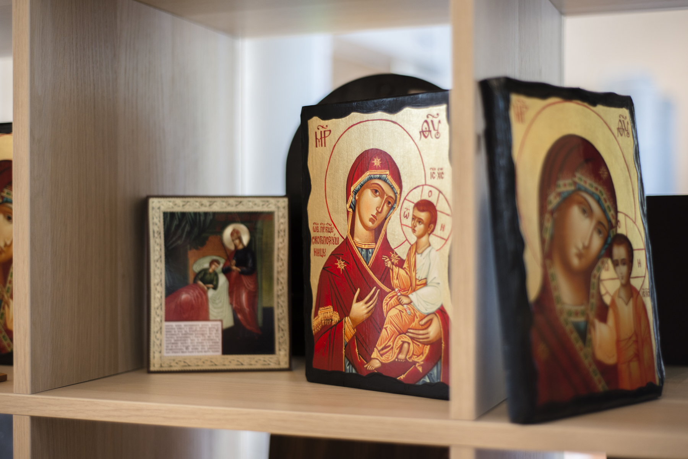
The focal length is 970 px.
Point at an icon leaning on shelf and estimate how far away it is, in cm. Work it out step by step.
Position in the image: (569, 249)
Edge pixels: (550, 86), (588, 409)
Size in the image = √((588 − 550)² + (409 − 86)²) = 325 px
Actual size ≈ 26.7 cm
Distance = focal length × actual size / size in the image = 970 × 26.7 / 325 = 79.7 cm
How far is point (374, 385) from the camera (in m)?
0.89
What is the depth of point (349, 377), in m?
0.91
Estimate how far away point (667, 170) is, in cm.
111.9
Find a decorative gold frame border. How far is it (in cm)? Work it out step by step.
Position in the image: (160, 289)
Edge pixels: (213, 198), (222, 369)
Size in the image = √((222 − 213)² + (369 − 198)²) = 171 px
Actual size ≈ 17.7 cm
Distance = focal length × actual size / size in the image = 970 × 17.7 / 171 = 100.4 cm
